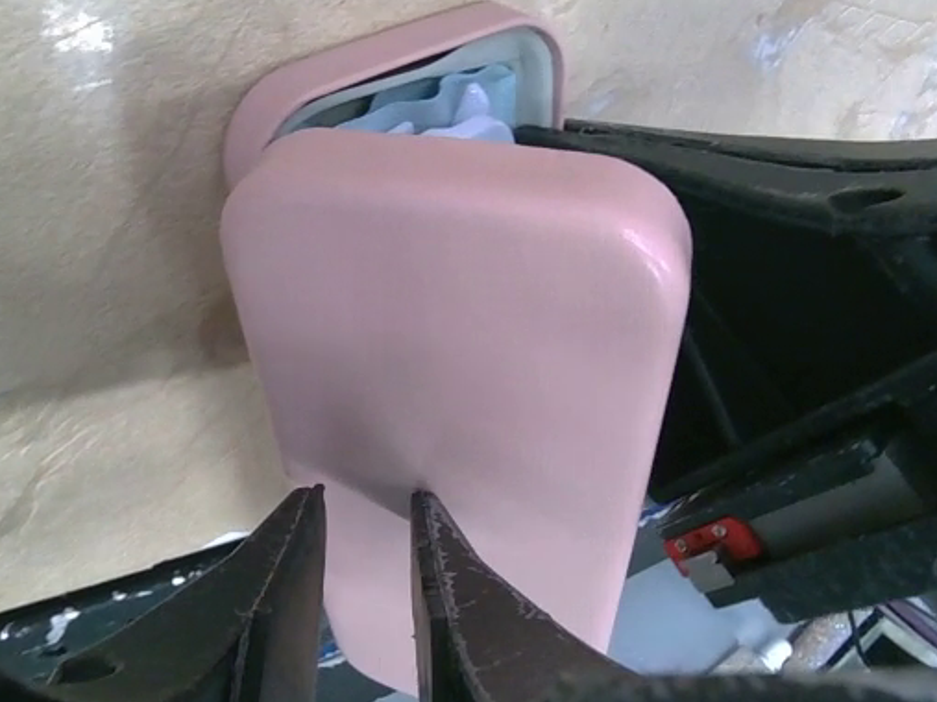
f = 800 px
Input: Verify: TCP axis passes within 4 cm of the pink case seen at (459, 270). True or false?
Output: False.
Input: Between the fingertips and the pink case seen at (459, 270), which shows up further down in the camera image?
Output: The fingertips.
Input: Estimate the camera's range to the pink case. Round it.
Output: 11 cm.
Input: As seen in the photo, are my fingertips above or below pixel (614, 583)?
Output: Above.
